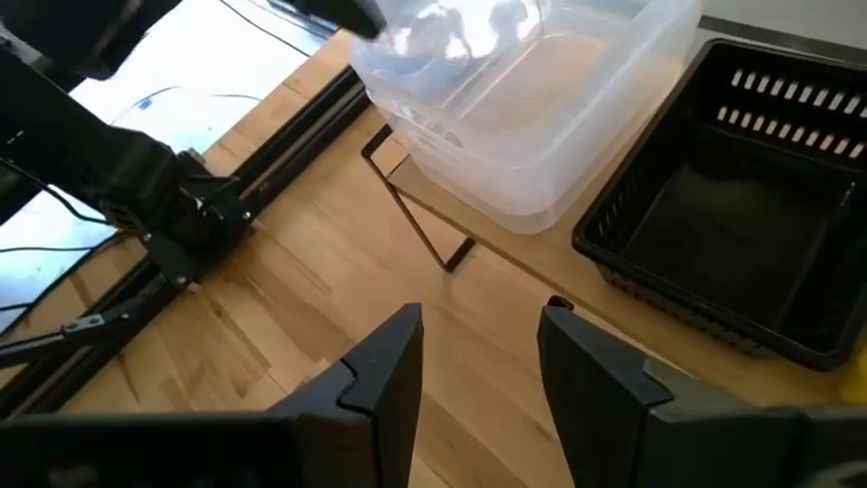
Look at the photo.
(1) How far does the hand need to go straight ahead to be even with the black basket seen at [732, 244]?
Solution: 13.7 centimeters forward.
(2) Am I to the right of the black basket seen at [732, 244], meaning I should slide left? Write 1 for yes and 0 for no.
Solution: 0
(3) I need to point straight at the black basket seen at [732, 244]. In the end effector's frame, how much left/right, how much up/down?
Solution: 15.4 centimeters right and 3.1 centimeters down.
